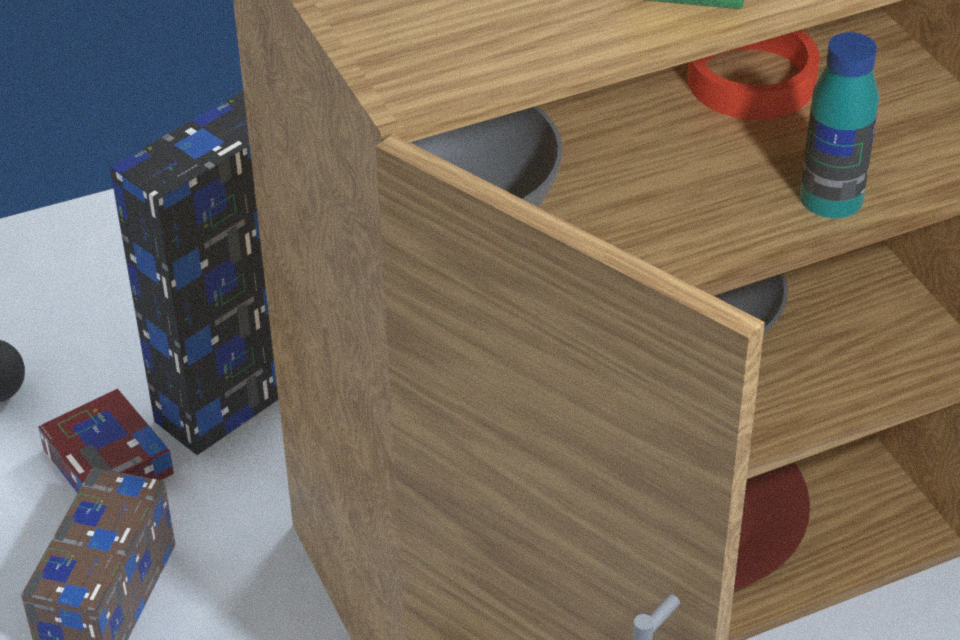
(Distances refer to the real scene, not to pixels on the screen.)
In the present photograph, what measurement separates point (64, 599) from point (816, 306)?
2.006 ft

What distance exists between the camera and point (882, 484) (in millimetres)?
1680

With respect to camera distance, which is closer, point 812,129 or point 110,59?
point 812,129

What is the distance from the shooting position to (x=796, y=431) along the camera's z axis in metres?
1.460

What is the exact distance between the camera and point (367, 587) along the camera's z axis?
1470 mm

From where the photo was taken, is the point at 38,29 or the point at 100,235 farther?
the point at 38,29

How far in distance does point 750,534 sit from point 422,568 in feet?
1.369

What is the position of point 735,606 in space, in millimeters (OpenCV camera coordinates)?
(200, 225, 1589)

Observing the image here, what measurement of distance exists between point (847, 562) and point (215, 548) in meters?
0.511

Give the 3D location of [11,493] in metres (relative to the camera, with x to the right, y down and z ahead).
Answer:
(-0.393, 0.146, 1.700)

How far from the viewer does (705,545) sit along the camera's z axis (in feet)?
3.580

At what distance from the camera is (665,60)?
45.20 inches

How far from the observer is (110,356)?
181.9cm

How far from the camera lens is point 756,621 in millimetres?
1578

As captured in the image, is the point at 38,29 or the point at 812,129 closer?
the point at 812,129

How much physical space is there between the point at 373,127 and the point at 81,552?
584mm

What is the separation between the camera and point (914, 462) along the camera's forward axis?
5.480 ft
